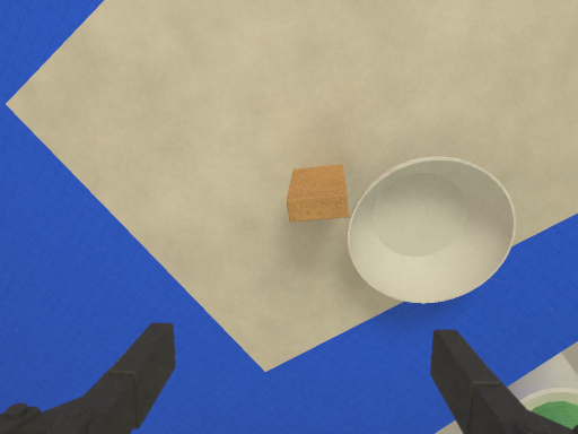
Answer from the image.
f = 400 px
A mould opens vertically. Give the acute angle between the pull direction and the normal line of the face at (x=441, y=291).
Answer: ~73 deg.
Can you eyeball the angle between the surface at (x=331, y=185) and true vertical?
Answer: ~0 deg.
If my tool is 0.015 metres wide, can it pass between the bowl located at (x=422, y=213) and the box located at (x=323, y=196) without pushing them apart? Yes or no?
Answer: No.
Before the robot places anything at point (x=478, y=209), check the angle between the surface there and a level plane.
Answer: ~47 deg.
